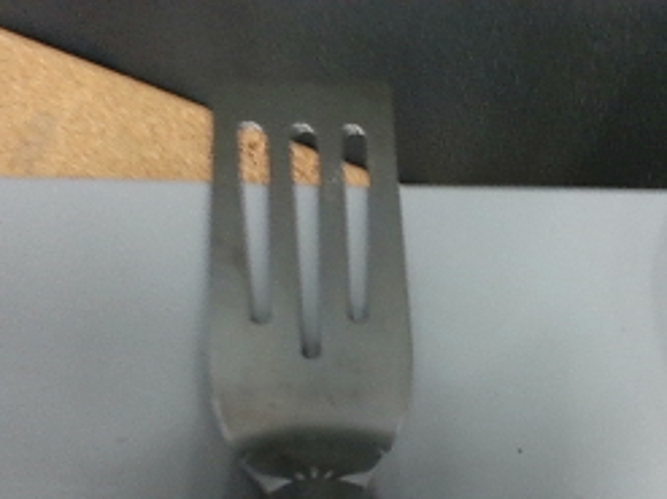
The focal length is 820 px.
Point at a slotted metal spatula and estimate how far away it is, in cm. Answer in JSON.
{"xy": [309, 416], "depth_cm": 16.7}
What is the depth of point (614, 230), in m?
0.198
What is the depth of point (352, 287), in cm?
18.1
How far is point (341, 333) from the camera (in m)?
0.176
